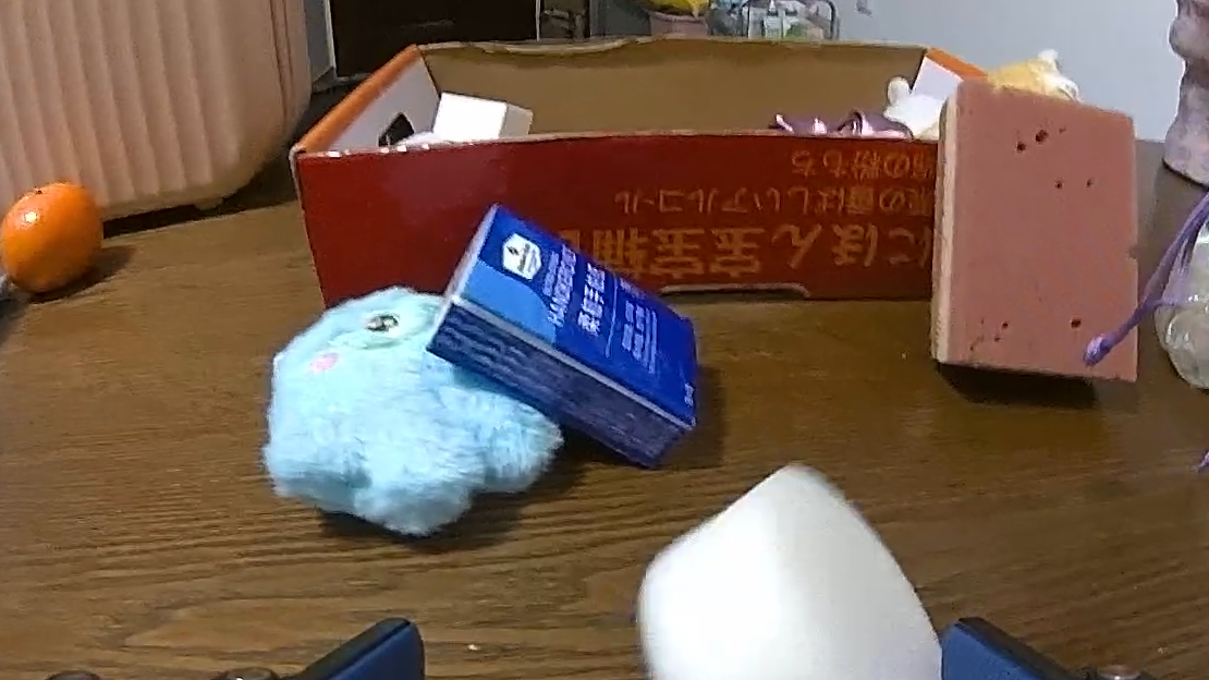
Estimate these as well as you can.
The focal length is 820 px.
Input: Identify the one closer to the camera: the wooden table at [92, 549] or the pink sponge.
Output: The wooden table.
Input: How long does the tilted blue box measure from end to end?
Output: 7.6 cm.
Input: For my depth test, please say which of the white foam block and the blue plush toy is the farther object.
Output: The blue plush toy.
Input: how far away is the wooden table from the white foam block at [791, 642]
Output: 20.9 cm.
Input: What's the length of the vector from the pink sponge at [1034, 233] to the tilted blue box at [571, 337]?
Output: 16.0 cm.
